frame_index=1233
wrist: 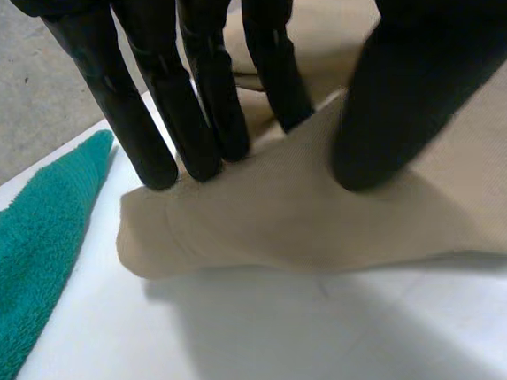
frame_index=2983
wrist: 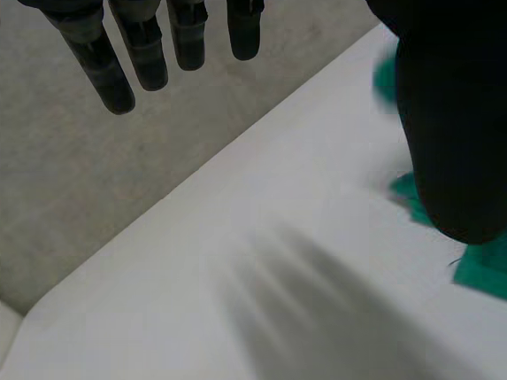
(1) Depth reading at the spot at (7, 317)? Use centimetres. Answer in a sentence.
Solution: In this image, the depth of the spot at (7, 317) is roughly 58.7 cm.
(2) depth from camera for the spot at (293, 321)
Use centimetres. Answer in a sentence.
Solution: The scene depth at the spot at (293, 321) is 24.4 cm.
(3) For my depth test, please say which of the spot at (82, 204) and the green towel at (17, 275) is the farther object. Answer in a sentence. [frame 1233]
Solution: Checking the spot at (82, 204) against the green towel at (17, 275), the farther from the camera turns out to be the spot at (82, 204).
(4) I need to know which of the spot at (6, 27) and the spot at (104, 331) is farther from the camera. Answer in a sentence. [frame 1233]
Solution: Of the spot at (6, 27) and the spot at (104, 331), the more remote from the camera is the spot at (6, 27).
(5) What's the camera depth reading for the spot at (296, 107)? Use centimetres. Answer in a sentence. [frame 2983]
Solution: The estimated depth of the spot at (296, 107) from the camera is 61.3 cm.
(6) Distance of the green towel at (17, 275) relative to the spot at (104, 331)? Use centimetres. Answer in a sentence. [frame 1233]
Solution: The real-world distance between the spot at (104, 331) and the green towel at (17, 275) is approximately 7.6 cm.
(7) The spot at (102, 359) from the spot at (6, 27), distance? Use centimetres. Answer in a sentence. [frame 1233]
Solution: A string stretched from the spot at (102, 359) to the spot at (6, 27) would measure 49.9 cm.
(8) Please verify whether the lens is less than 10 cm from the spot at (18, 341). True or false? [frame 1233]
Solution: false
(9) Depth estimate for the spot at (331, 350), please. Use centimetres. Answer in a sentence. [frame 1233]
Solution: Relative to the camera, the spot at (331, 350) sits at a depth of 11.6 cm.
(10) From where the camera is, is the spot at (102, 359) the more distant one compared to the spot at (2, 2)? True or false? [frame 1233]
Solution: false
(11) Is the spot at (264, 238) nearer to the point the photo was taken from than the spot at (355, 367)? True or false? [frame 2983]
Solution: false
